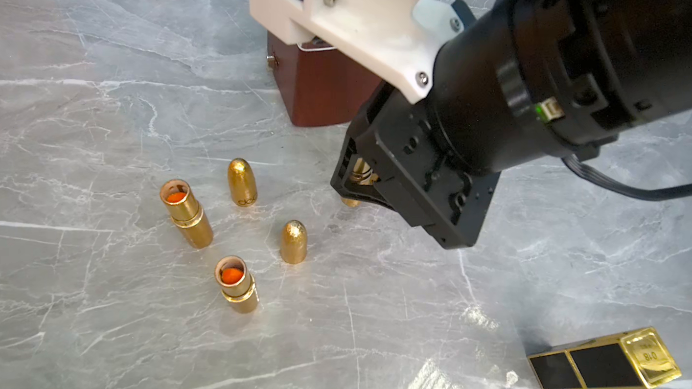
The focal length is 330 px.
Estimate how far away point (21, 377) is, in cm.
19.2
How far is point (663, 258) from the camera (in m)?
0.277
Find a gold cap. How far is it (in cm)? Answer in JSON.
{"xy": [243, 190], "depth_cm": 23.8}
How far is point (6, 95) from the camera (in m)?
0.271
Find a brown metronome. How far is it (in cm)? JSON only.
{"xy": [325, 84], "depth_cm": 26.1}
